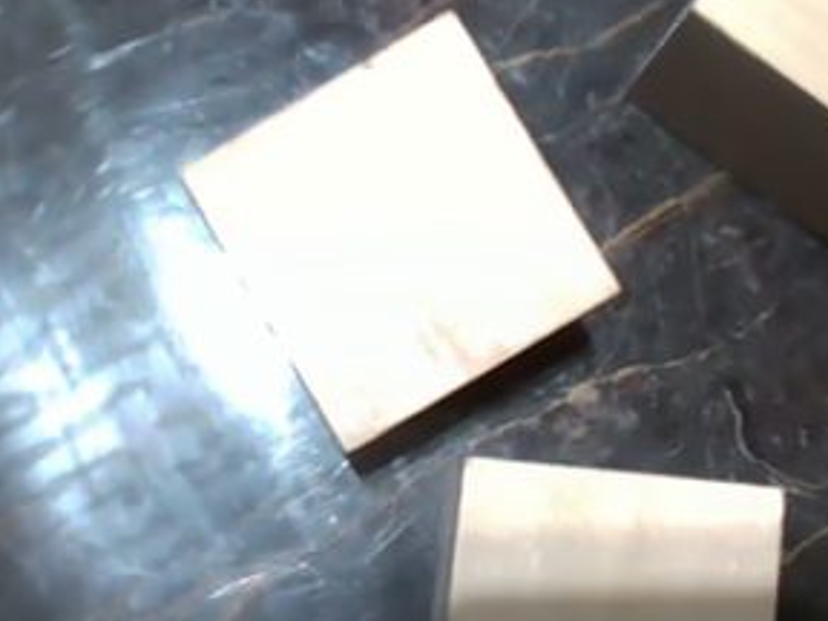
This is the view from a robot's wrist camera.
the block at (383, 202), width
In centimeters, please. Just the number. 5.7
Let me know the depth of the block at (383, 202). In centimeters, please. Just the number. 23.7
